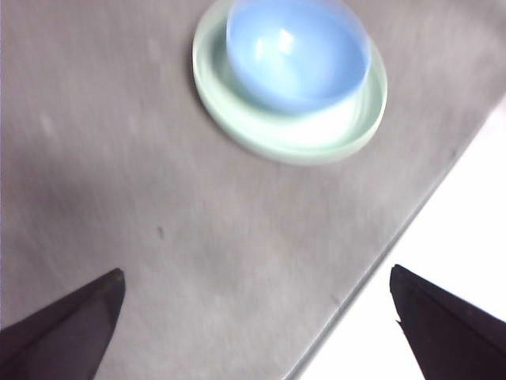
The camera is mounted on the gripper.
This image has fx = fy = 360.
Euclidean distance to the bowl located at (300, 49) from fingertips ... 0.316 m
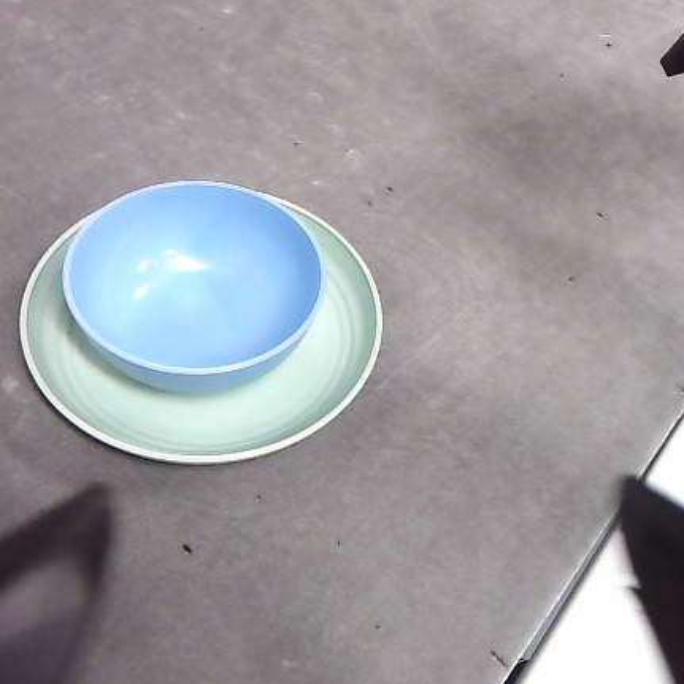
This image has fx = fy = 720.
Euclidean distance to the plate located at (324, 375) from fingertips ... 0.295 m
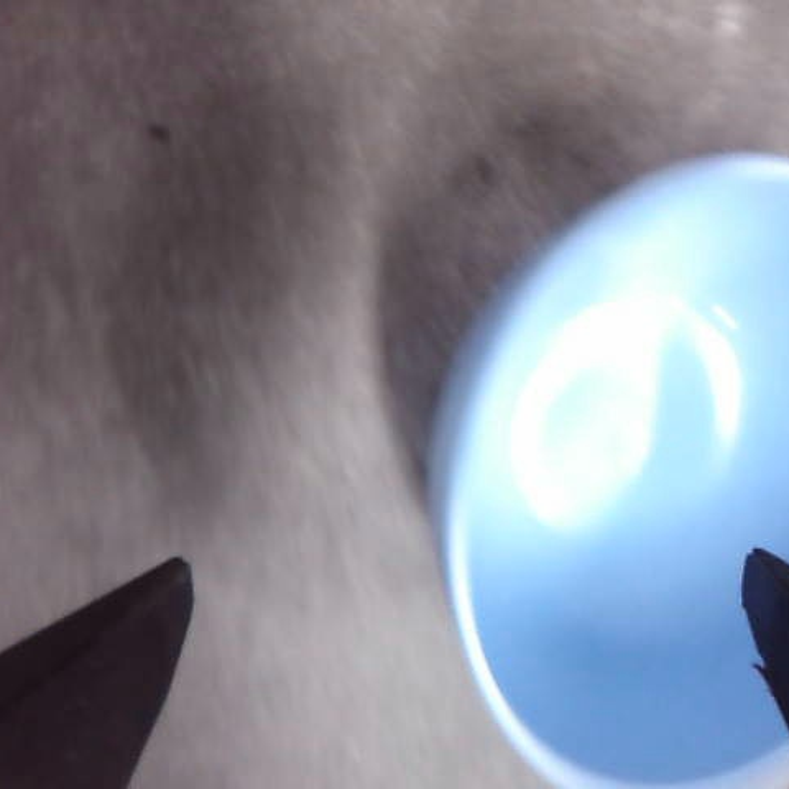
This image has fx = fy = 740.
Euclidean distance to the blurred bowl located at (696, 470) from fingertips ... 0.116 m
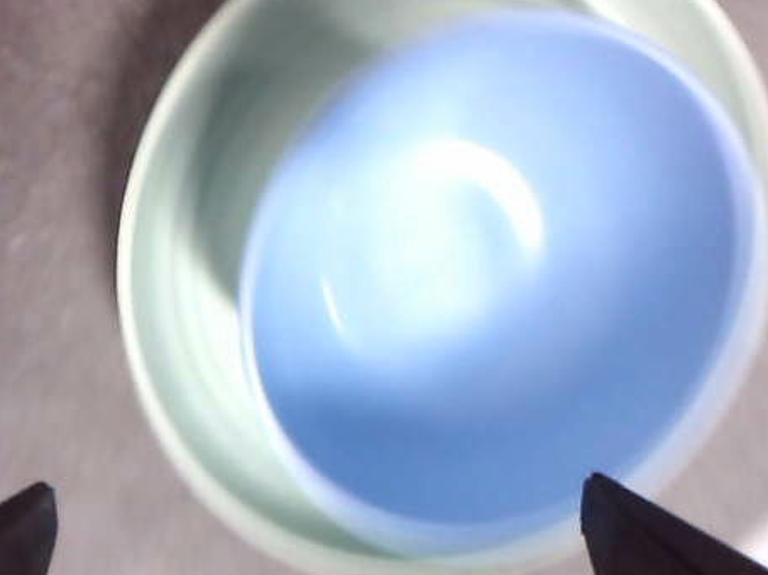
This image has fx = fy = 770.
Euclidean distance to the blue bowl located at (494, 264) from fingertips ... 0.136 m
